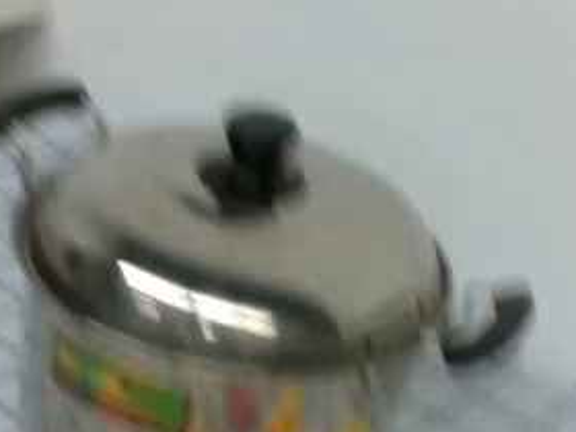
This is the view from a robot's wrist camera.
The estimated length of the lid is 20.0 cm.
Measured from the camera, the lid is 58.2 cm away.
